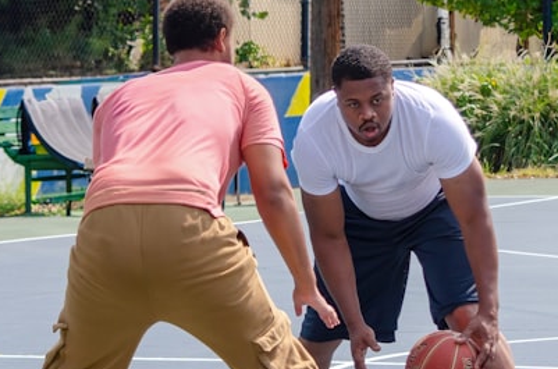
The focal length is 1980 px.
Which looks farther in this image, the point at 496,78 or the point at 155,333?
the point at 496,78

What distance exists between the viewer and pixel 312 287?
6754 millimetres

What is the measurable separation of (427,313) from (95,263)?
22.2ft

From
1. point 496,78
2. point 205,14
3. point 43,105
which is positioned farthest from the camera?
point 496,78

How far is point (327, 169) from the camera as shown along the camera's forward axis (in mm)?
7377

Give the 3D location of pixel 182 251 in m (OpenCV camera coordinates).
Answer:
(-0.30, 0.21, 6.19)

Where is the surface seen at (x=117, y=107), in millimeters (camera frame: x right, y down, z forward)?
(-535, -254, 6596)

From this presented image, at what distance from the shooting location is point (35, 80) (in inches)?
838

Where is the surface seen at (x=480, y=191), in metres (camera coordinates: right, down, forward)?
(0.73, 0.03, 7.17)

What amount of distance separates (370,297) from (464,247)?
1.47 feet

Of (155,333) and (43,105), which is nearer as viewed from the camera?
(155,333)

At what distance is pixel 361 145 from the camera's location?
23.9 ft

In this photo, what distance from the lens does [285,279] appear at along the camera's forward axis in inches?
571

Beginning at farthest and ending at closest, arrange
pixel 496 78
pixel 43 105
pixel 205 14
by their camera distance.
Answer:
pixel 496 78 > pixel 43 105 > pixel 205 14

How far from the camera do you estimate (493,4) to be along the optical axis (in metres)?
27.5

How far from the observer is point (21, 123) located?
19395 mm

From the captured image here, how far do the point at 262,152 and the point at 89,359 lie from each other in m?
0.89

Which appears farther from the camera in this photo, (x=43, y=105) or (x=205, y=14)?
(x=43, y=105)

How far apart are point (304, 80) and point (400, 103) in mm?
16318

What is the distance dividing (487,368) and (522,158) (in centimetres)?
1722

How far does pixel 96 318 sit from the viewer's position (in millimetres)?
6321

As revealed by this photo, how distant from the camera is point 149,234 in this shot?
6.19 meters

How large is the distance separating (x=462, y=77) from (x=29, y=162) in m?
7.36
